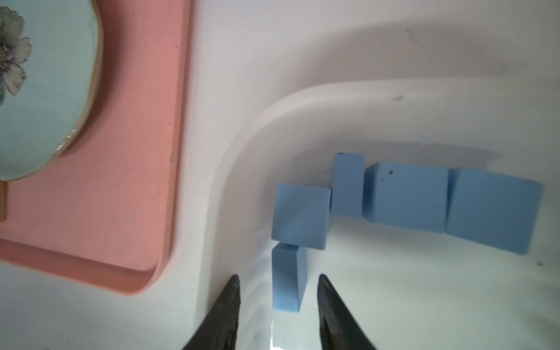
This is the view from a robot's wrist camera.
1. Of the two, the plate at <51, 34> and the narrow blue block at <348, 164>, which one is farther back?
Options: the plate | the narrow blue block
the plate
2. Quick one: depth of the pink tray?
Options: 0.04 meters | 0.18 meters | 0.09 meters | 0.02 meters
0.18 meters
